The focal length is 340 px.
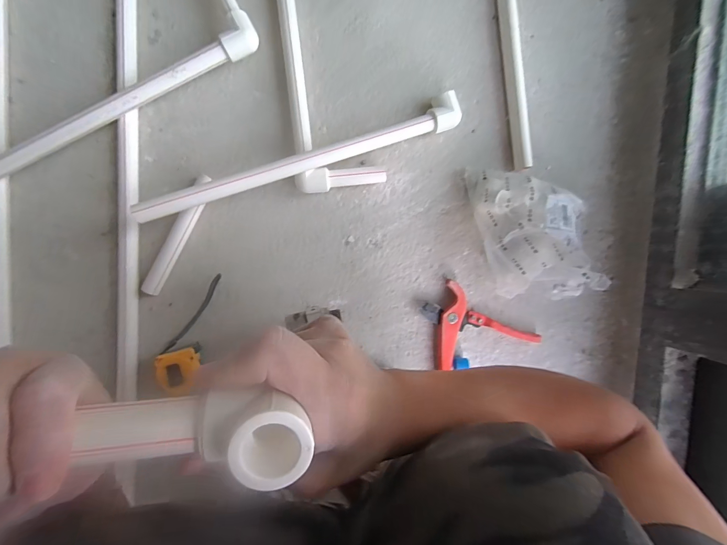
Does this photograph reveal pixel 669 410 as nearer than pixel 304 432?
No

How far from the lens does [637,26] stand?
0.552 meters

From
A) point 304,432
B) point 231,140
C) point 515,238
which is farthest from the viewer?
point 231,140

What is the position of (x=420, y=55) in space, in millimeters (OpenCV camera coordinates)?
(91, -343, 537)

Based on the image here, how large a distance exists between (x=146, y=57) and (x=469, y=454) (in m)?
0.662

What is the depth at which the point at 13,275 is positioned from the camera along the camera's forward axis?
0.524 metres

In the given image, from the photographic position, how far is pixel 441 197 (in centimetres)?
54.6

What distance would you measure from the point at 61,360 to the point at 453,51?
622 millimetres

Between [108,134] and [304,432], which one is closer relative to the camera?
[304,432]

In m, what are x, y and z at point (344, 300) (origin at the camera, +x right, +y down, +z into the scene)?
(-0.030, 0.044, 0.547)

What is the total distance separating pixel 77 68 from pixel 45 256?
0.291 m

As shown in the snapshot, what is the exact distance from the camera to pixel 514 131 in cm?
54.0

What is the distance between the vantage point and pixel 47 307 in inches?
20.77

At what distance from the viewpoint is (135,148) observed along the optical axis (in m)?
0.507

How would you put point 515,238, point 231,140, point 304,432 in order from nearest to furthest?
1. point 304,432
2. point 515,238
3. point 231,140

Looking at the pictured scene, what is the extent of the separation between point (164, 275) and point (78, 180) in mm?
202

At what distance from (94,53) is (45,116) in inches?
4.71

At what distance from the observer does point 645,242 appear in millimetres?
545

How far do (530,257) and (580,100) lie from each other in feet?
1.006

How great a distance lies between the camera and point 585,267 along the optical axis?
18.09 inches

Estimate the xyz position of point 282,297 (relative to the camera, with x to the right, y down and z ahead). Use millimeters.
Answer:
(-131, 41, 545)

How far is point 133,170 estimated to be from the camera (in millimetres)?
505

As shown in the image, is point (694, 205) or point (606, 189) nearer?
point (694, 205)
